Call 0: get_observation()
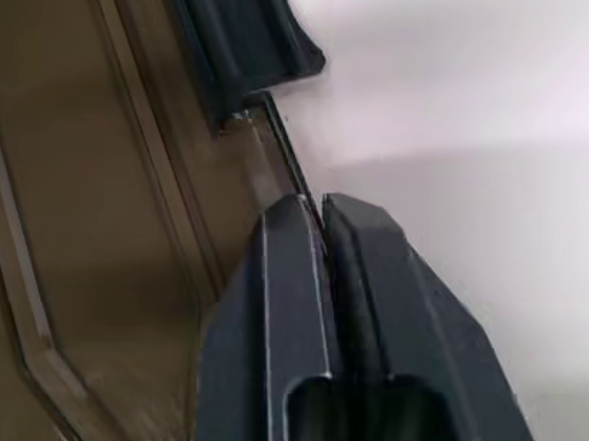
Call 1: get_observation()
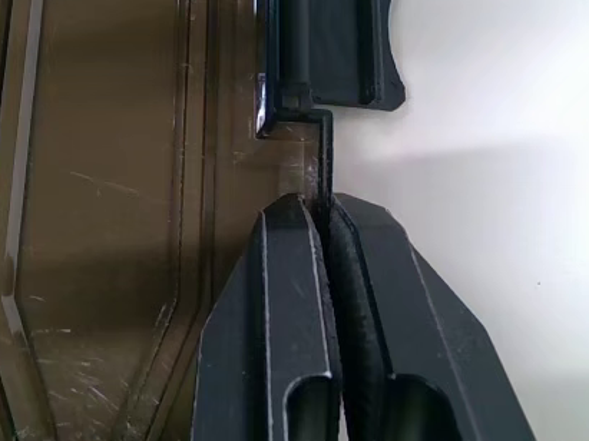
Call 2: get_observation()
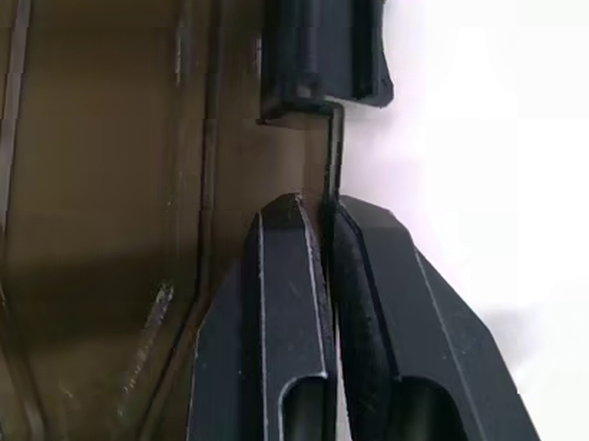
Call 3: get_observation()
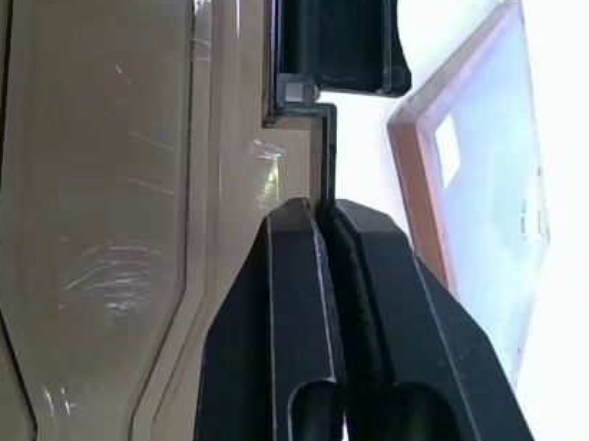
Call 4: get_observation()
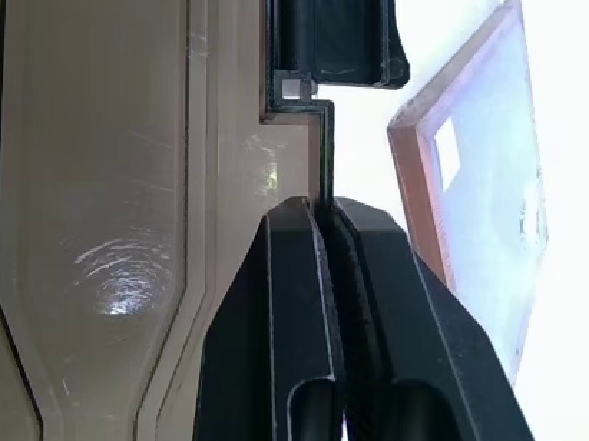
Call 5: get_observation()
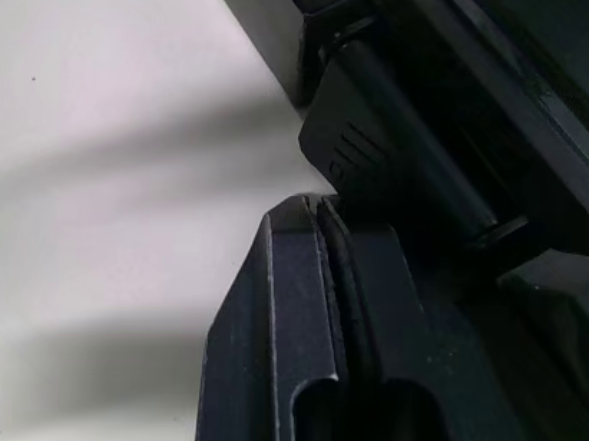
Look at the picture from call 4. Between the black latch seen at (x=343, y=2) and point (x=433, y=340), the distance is 6.1 cm.
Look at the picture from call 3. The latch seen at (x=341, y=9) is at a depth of 10.1 cm.
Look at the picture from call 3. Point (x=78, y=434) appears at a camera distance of 12.0 cm.
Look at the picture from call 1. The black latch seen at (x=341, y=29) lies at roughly 10.7 cm from the camera.
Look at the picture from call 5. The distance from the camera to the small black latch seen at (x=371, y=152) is 8.2 cm.
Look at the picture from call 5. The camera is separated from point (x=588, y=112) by 7.2 cm.
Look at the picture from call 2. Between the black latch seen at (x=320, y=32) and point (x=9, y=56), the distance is 5.4 cm.
